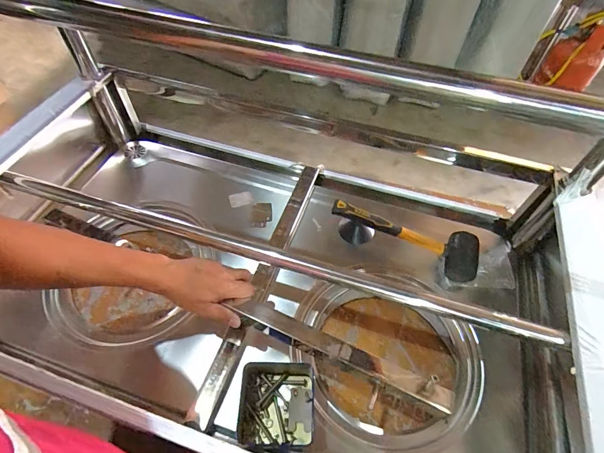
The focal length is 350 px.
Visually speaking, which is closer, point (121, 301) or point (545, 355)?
point (545, 355)

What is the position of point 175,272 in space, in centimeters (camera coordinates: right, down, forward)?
(-18.4, 6.7, 50.9)

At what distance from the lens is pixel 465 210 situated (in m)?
0.841

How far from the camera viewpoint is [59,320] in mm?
695

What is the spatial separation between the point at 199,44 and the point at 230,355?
511mm

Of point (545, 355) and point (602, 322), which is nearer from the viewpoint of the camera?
point (602, 322)

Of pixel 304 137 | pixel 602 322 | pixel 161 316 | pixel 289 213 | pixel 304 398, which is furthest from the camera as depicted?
pixel 304 137

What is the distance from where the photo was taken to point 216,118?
2.283 metres

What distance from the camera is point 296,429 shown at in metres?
0.573

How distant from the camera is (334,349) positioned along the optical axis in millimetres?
515

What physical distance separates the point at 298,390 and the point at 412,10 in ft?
7.267

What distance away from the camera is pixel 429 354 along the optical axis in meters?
0.681

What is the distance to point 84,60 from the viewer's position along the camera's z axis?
2.555ft

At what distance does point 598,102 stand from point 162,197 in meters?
0.843

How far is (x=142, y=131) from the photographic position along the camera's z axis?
3.263 ft

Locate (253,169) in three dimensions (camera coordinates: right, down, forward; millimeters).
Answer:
(-129, -151, 925)

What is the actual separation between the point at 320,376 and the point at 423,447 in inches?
7.86

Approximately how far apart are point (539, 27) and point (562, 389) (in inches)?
82.51

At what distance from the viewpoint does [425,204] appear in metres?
0.861

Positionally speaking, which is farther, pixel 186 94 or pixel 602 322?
pixel 186 94

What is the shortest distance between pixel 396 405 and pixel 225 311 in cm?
36.0

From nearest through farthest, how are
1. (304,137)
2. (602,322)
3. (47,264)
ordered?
(47,264)
(602,322)
(304,137)

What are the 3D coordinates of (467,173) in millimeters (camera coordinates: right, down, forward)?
(991, -316, 2094)
